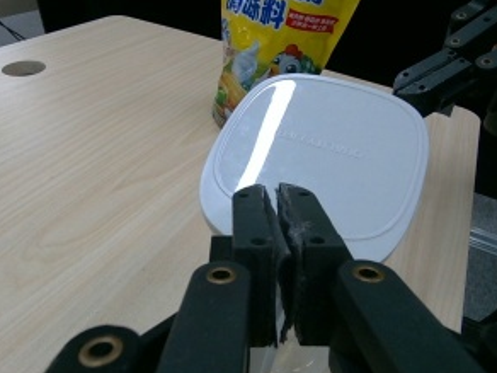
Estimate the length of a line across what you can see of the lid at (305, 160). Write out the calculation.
Actual size ≈ 8.5 cm
Endpoints: (214, 144), (423, 181)
Apparent size = √((423 - 214)² + (181 - 144)²) = 212 px
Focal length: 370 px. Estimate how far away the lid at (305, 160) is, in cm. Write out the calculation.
Distance from the camera = focal length · actual size / apparent size = 370 · 8.5 / 212 = 14.8 cm
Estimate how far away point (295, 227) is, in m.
0.088
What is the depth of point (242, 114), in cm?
16.8
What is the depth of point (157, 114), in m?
0.388
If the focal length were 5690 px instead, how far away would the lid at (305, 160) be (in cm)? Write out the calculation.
Distance from the camera = focal length · actual size / apparent size = 5690 · 8.5 / 212 = 228.1 cm
